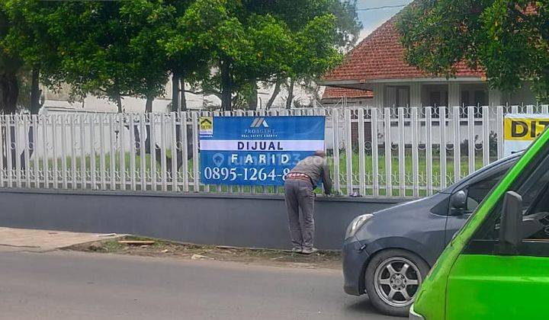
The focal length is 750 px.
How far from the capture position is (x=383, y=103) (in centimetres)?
2566

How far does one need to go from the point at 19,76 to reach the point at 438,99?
45.0 ft

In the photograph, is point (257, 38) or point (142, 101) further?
point (142, 101)

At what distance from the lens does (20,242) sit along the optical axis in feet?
38.8

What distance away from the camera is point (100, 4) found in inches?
545

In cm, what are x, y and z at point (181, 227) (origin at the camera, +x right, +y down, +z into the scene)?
(-149, 108, 1192)

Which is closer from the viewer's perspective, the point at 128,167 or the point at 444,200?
the point at 444,200

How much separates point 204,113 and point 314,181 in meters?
2.34

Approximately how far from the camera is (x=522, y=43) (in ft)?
34.5

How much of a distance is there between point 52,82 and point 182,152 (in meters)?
6.99

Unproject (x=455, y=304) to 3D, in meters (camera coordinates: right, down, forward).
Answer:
(0.82, 0.65, 3.38)

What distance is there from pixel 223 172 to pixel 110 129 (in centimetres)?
223

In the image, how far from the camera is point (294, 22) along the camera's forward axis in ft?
48.2

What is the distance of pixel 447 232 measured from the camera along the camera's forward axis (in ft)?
22.4

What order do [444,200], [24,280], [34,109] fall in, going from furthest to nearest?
[34,109], [24,280], [444,200]

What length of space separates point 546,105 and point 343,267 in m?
4.31

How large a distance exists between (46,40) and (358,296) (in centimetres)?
912

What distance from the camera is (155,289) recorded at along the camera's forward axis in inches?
329

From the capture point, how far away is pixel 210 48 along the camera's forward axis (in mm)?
13102

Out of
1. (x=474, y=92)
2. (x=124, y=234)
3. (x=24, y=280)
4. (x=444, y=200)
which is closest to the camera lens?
(x=444, y=200)

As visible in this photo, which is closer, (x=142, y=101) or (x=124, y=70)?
(x=124, y=70)

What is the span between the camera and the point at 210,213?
11703mm

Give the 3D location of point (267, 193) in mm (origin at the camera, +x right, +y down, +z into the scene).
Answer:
(-111, 518, 11383)
